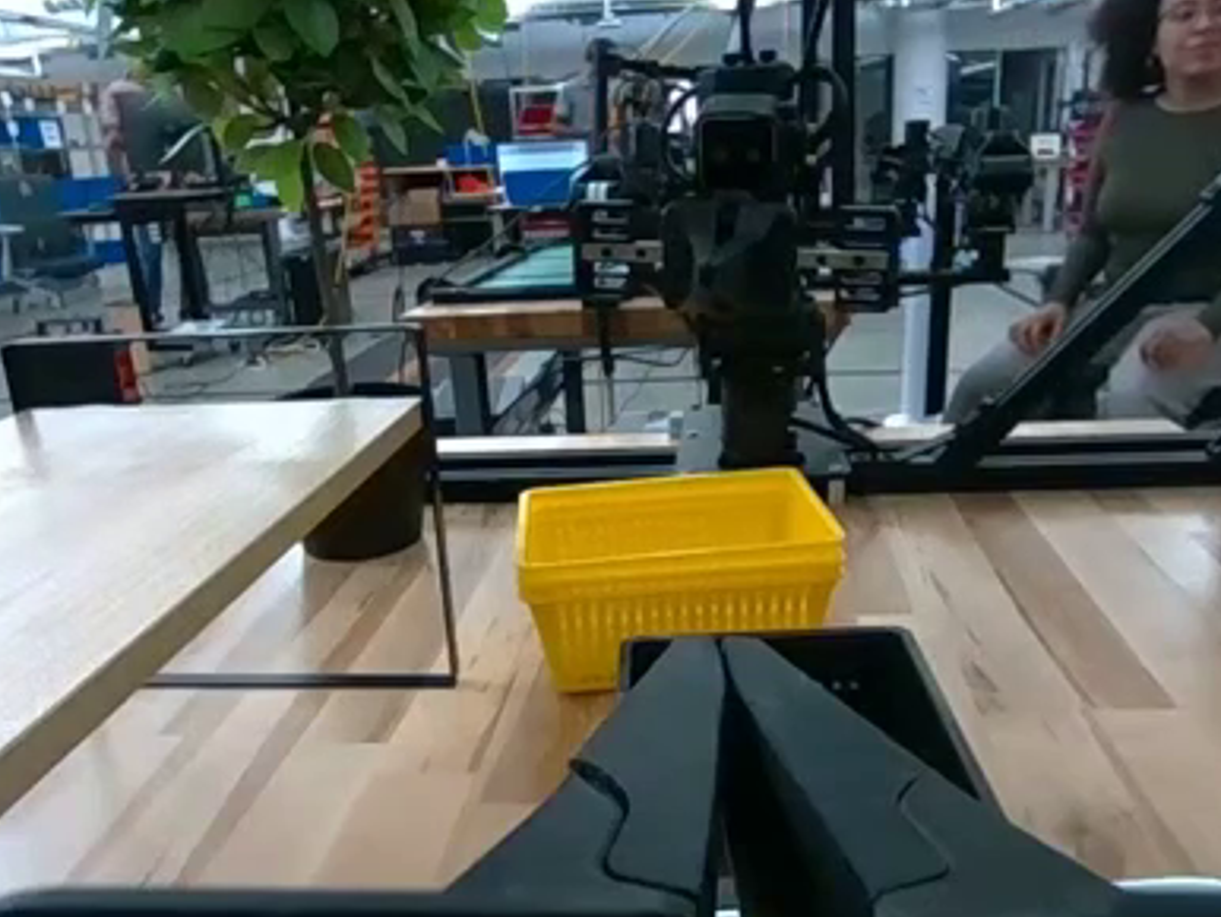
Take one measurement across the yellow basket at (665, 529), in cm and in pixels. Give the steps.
Physical span ≈ 14.7 cm
Opposite edges: (523, 593), (842, 565)
Span in pixels = √((842 − 523)² + (593 − 565)²) = 320 px
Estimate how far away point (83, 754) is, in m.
0.475
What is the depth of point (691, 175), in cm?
61.4
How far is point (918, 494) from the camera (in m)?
0.755
